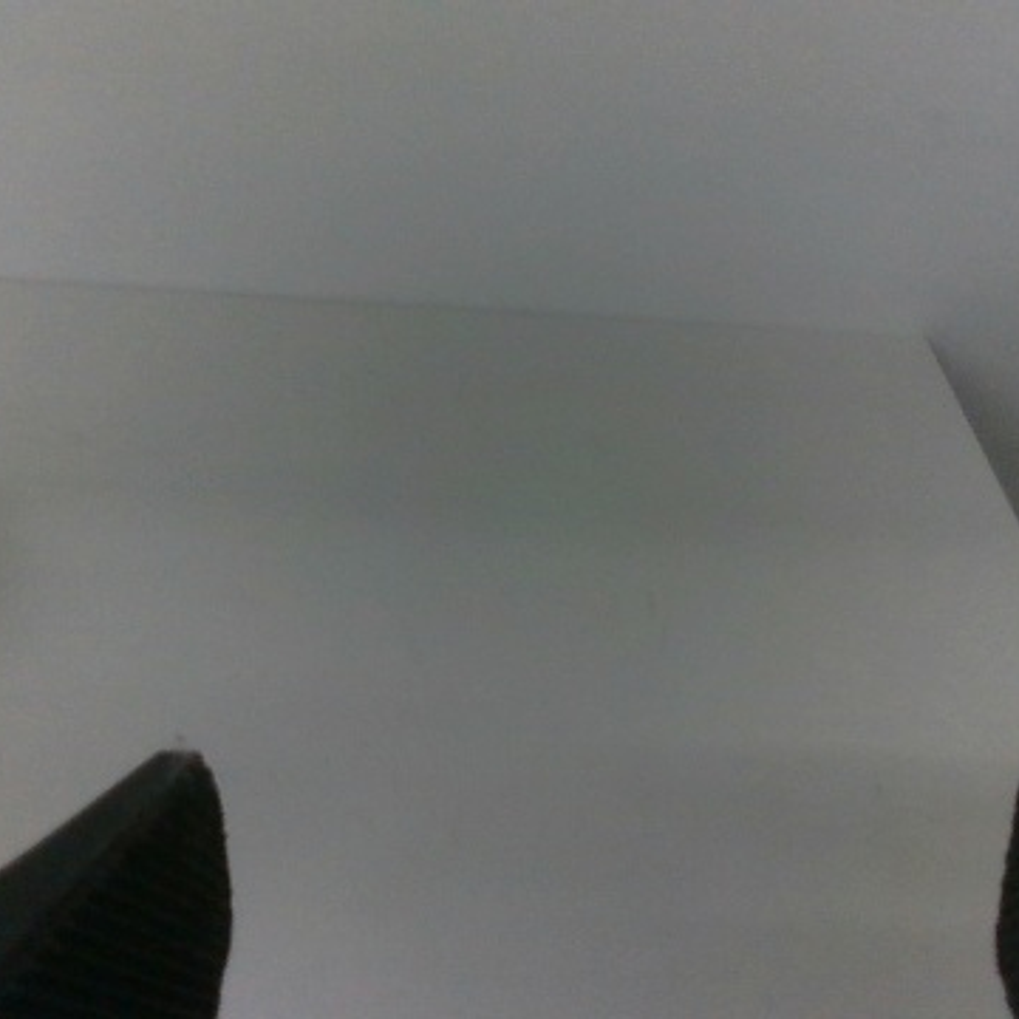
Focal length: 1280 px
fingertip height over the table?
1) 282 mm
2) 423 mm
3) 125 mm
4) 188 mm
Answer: 4
